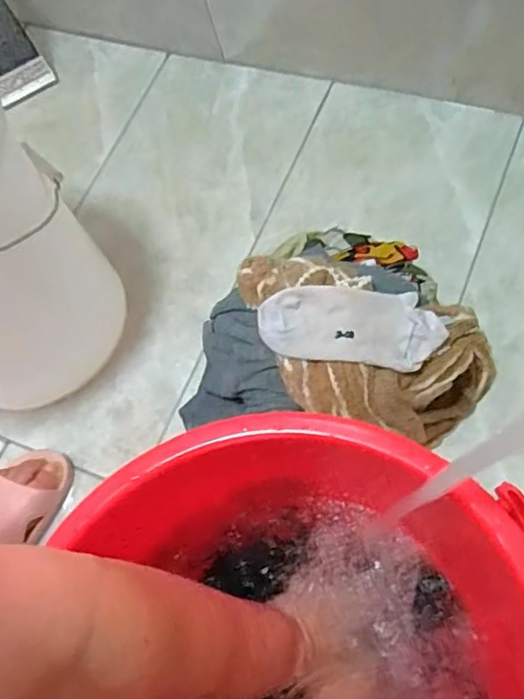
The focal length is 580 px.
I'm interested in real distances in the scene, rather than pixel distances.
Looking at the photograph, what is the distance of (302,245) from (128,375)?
29.0 centimetres

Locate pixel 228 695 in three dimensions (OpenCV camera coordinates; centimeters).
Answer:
(-2.2, 23.3, 37.7)

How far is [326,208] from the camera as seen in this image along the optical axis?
86.4 cm

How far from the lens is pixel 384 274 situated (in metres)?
0.660

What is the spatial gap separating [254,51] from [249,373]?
0.611 metres

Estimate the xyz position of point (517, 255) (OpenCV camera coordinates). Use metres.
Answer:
(0.353, -0.129, 0.777)

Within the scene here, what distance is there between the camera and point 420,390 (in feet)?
2.063

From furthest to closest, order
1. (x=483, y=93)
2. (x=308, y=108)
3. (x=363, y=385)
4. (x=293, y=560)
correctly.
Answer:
(x=308, y=108)
(x=483, y=93)
(x=363, y=385)
(x=293, y=560)

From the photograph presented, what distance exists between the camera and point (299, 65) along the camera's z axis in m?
0.964

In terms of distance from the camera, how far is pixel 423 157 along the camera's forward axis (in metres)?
0.872

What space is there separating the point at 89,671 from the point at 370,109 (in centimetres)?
88.1

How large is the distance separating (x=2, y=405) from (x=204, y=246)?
0.352 m

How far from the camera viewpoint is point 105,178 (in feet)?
3.239

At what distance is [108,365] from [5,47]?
0.553m

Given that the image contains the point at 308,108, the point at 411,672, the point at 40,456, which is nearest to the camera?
the point at 411,672

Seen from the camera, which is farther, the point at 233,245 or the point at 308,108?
the point at 308,108

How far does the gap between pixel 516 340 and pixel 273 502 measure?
1.387 ft

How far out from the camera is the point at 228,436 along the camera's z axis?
38.4cm

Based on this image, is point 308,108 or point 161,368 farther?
point 308,108

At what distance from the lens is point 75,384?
2.696 feet

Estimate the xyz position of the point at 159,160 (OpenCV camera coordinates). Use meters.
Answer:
(-0.161, -0.303, 0.993)

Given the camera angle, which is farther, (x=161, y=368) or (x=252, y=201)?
(x=252, y=201)

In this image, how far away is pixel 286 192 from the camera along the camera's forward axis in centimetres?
88.9
